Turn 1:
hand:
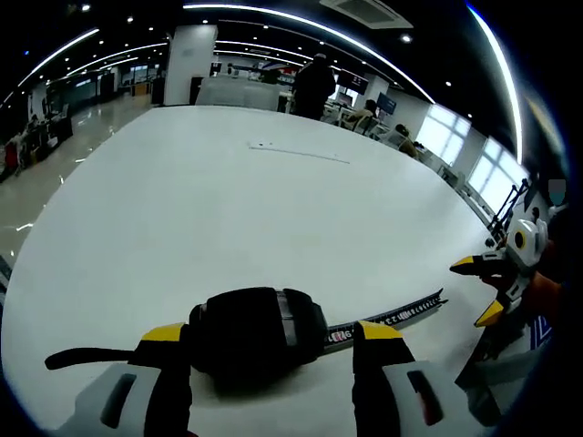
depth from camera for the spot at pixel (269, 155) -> 418 mm
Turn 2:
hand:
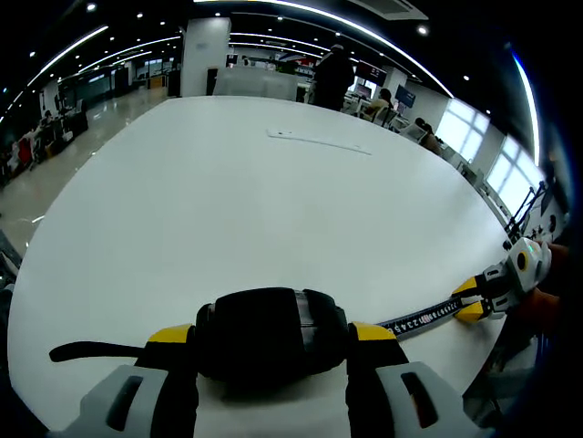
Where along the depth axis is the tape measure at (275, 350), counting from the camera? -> 68 mm
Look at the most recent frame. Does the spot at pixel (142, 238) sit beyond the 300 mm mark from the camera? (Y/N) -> N
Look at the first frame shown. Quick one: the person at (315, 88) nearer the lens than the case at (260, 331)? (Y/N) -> N
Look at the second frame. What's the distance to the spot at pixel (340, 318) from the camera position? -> 90 mm
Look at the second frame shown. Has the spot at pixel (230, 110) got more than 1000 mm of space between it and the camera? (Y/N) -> N
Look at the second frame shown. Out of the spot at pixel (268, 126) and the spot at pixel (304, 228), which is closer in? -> The spot at pixel (304, 228)
